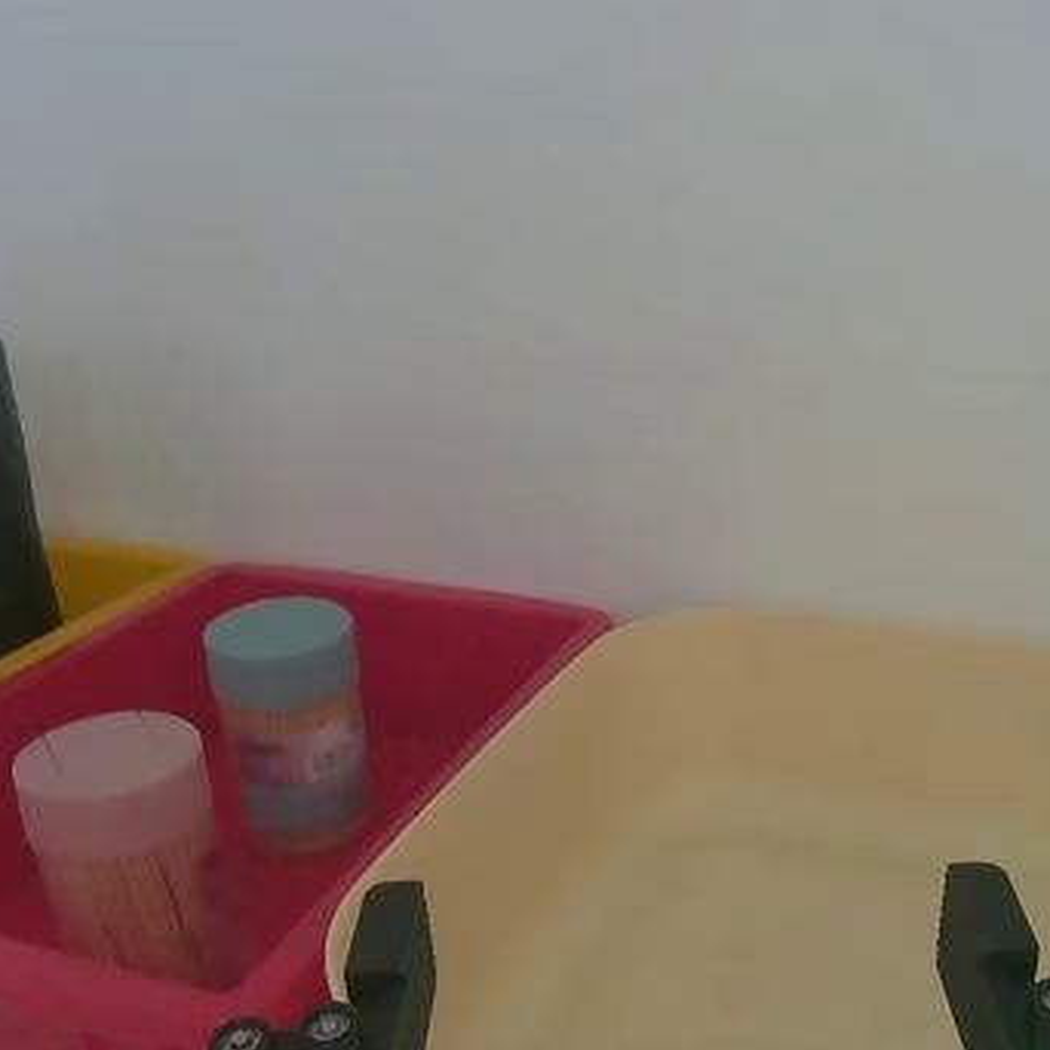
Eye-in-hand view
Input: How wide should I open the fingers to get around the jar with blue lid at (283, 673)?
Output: ~0.05 m
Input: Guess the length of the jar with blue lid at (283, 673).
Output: ~0.09 m
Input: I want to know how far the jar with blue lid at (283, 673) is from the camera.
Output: ~0.39 m
